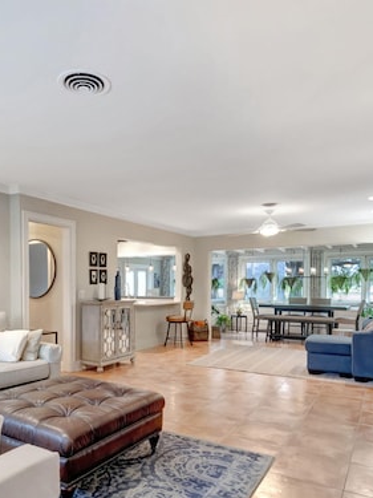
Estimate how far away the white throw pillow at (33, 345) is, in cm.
402.7
